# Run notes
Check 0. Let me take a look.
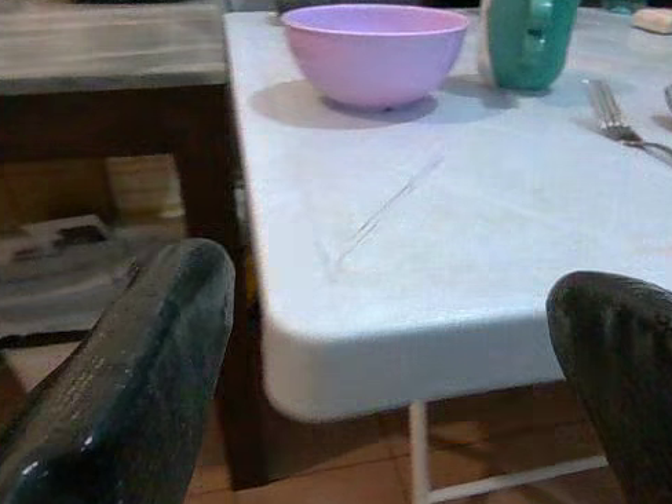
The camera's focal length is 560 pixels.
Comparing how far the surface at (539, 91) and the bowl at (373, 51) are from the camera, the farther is the surface at (539, 91).
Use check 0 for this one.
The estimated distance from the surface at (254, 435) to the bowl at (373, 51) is seventy centimetres.
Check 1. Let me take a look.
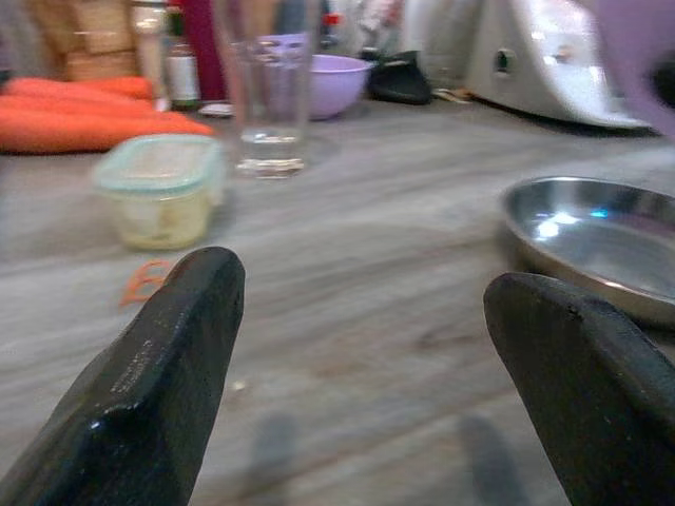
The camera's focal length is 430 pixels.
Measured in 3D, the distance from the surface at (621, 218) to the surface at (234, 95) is thirty centimetres.
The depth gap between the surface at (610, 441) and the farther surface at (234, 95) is twenty-seven centimetres.
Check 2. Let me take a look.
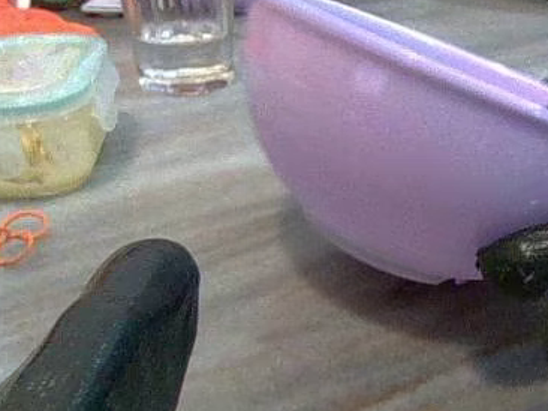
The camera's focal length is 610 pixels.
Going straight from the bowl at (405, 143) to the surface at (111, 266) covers eight centimetres.
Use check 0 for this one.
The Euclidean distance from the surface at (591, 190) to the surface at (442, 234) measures eleven centimetres.
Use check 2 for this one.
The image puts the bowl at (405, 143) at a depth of fourteen centimetres.
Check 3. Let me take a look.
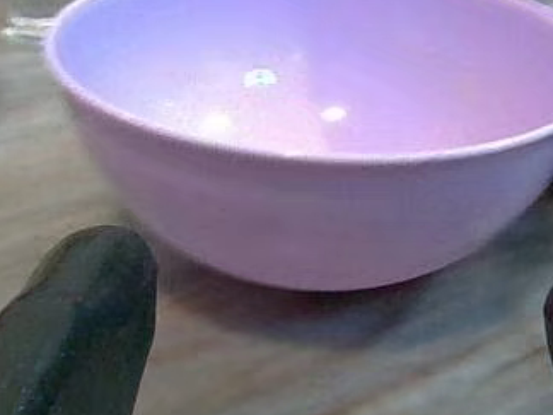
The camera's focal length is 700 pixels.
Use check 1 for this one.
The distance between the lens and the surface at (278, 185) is thirty-five centimetres.
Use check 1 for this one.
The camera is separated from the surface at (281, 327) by twenty centimetres.
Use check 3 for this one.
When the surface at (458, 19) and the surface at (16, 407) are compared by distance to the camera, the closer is the surface at (16, 407).
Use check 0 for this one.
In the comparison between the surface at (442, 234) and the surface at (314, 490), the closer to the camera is the surface at (442, 234).
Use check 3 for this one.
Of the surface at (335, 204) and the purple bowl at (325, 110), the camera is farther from the purple bowl at (325, 110).
